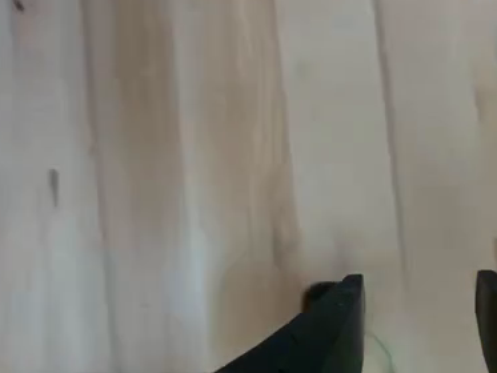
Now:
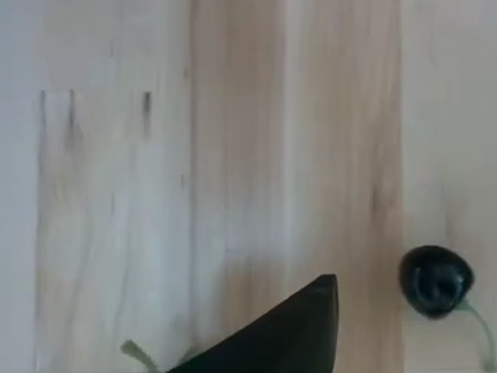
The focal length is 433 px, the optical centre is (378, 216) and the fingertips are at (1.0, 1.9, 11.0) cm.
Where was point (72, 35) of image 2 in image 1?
out of view
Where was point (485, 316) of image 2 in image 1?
[381, 336]
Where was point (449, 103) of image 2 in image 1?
[334, 154]
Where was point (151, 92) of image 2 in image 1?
[56, 170]
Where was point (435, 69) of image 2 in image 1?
[318, 126]
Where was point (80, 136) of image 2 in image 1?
out of view
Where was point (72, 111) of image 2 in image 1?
out of view
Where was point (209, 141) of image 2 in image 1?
[118, 209]
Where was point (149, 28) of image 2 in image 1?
[49, 111]
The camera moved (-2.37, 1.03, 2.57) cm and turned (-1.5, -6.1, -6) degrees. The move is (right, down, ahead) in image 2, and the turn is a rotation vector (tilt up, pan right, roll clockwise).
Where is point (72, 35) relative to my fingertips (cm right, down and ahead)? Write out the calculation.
Same point in image 1: out of view, so can't triangulate
Estimated depth ≈ 16.1 cm
Right of the camera ≈ -11.6 cm
Down from the camera ≈ -6.8 cm
From the fingertips = (right, down, depth) - fingertips = (-11.6, -6.8, 16.1) - (1.0, 1.9, 11.0) = (-12.6, -8.7, 5.1) cm
Between the fingers? no
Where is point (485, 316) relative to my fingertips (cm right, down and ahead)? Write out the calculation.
Same point in image 1: (381, 336)
Lens distortion: small
Without the rotation = (381, 336) rotated by (1.5, 6.1, 6) degrees = (415, 327)
Parallax in x = 415 - 485 = -70 px
Pixels from centre = 415 - 378 = 37 px
Depth = (focal length * move right - pixels from centre * move ahead) / parallax = (433 * (-2.37) - 37 * 2.57) / (-70) = (-1026.21 - 95.09) / (-70) = -1121.3 / (-70) = 16.0 cm
Right of the camera = (x - centre x) * depth / focal length = (485 - 378) * 16.0 / 433 = 4.0 cm
Down from the camera = (y - centre y) * depth / focal length = (316 - 216) * 16.0 / 433 = 3.7 cm
From the fingertips = (right, down, depth) - fingertips = (4.0, 3.7, 16.0) - (1.0, 1.9, 11.0) = (3.0, 1.8, 5.0) cm
Between the fingers? no
